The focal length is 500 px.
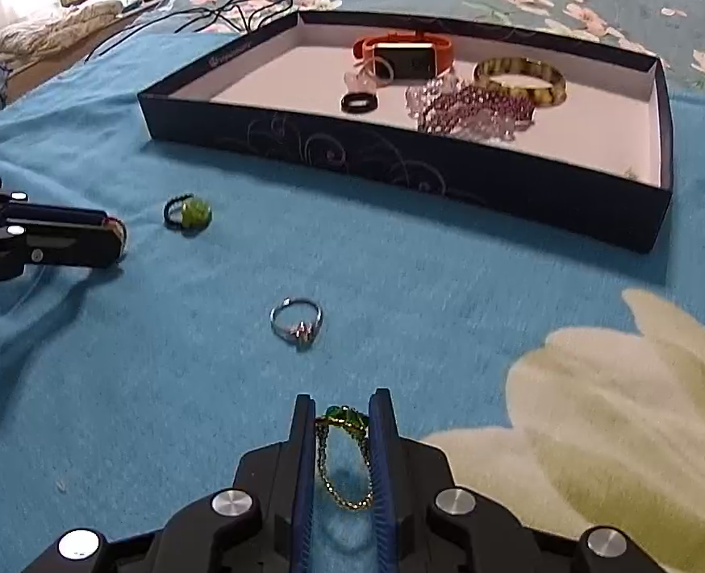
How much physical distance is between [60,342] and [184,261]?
6.4cm

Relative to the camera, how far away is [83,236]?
0.188 m

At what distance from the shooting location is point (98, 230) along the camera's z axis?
0.192 metres

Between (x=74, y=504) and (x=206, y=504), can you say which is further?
(x=74, y=504)

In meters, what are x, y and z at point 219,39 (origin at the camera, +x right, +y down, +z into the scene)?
(-0.134, -0.253, 0.448)

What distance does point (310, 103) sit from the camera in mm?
303

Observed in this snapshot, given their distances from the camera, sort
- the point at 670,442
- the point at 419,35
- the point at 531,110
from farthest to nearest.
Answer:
the point at 419,35
the point at 531,110
the point at 670,442

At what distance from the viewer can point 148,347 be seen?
0.172 metres

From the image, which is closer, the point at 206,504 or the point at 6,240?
the point at 206,504

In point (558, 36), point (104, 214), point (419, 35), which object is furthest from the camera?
point (419, 35)

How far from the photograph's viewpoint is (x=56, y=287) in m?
0.200

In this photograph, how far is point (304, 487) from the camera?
9.0 centimetres

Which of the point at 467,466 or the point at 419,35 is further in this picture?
the point at 419,35

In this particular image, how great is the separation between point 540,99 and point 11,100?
7.189 feet

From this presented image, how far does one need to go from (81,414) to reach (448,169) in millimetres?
175

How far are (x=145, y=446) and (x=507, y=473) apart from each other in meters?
0.110

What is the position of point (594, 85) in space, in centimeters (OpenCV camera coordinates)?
(17.0, -14.1, 29.8)

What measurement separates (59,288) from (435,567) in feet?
0.663

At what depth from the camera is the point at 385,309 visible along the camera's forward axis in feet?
0.577

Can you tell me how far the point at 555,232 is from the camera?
0.644 ft

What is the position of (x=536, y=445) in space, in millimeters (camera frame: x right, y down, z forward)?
(54, 46, 132)

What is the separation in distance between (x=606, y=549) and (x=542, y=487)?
61 millimetres

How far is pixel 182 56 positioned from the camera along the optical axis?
42.1 cm
